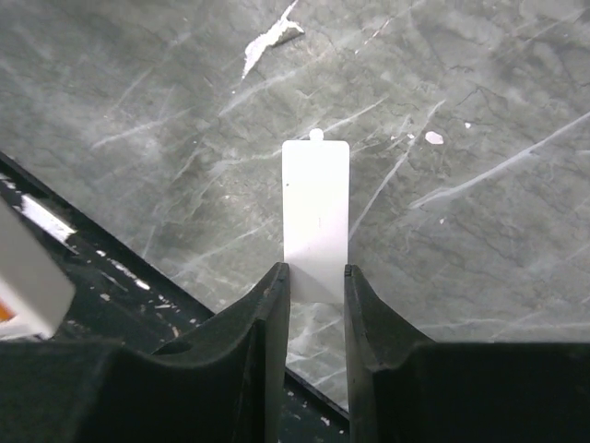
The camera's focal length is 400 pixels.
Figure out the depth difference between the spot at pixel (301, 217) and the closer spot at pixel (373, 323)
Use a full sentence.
The difference in camera distance, the spot at pixel (301, 217) minus the spot at pixel (373, 323), is 6.1 cm.
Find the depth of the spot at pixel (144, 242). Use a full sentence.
From the look of it, the spot at pixel (144, 242) is 20.6 cm from the camera.
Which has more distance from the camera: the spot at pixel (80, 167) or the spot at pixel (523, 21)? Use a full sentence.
Looking at the spot at pixel (523, 21) and the spot at pixel (80, 167), the one further back is the spot at pixel (80, 167).
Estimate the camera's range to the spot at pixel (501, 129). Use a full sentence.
The estimated depth of the spot at pixel (501, 129) from the camera is 16.8 cm.
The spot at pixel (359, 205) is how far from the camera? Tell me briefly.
The spot at pixel (359, 205) sits 18.5 cm from the camera.
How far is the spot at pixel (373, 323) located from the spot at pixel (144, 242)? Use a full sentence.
Taking depth into account, the spot at pixel (373, 323) and the spot at pixel (144, 242) are 15.2 cm apart.
